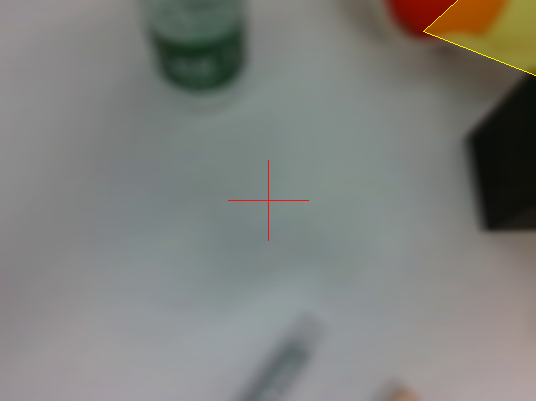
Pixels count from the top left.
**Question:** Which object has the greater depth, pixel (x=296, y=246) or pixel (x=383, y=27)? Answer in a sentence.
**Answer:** Between pixel (x=296, y=246) and pixel (x=383, y=27), the object deeper in the scene is pixel (x=383, y=27).

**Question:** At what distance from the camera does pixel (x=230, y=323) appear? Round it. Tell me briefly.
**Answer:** The depth of pixel (x=230, y=323) is 12 inches.

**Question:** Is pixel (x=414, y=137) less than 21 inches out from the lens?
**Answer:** Yes

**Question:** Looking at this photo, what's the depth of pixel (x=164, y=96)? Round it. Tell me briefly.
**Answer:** The range from the camera to pixel (x=164, y=96) is 14 inches.

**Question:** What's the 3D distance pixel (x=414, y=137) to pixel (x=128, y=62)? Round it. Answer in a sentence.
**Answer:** Taking depth into account, pixel (x=414, y=137) and pixel (x=128, y=62) are 8 inches apart.

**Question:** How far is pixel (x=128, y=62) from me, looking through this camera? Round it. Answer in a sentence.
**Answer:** The distance between the camera and pixel (x=128, y=62) comes out to 15 inches.

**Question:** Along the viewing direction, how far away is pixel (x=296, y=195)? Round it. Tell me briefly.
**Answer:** The z-distance from the camera to pixel (x=296, y=195) is 13 inches.

